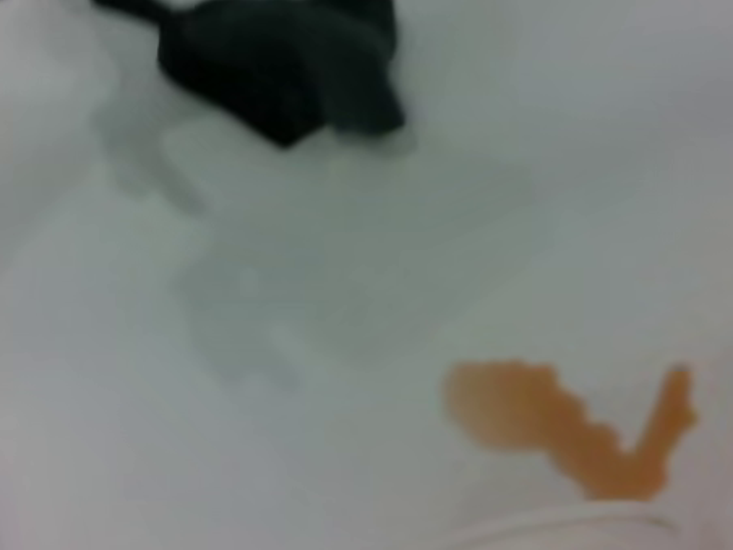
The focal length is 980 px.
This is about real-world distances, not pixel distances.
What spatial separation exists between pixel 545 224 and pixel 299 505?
134mm

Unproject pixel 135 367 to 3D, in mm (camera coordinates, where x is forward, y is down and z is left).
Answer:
(327, 31, 77)

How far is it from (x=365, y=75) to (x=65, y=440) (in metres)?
0.164

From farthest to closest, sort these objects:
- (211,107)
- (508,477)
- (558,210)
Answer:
(211,107) → (558,210) → (508,477)

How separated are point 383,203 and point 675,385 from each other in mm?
119

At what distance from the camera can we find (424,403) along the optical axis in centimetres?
31.3

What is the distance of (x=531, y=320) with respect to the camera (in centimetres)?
32.9

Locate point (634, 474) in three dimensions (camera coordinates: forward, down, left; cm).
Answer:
(29.6, 5.9, -7.9)

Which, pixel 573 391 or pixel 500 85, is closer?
pixel 573 391

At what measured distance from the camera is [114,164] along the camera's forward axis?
15.01 inches

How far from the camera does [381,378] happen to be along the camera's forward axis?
0.319m

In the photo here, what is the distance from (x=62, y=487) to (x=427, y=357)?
0.398ft

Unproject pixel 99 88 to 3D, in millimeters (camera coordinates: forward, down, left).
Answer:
(408, -78, 112)

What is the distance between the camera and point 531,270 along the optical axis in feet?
1.120

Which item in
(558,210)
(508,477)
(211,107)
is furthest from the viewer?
(211,107)

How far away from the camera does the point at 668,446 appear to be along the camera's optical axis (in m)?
0.300

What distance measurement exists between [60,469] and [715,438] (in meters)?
0.200

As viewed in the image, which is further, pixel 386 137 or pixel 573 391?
pixel 386 137

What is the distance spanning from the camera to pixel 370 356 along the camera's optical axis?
1.062 feet

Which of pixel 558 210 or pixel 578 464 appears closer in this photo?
pixel 578 464

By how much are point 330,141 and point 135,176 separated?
0.251 ft

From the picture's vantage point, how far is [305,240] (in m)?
0.354

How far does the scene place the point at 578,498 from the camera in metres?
0.292
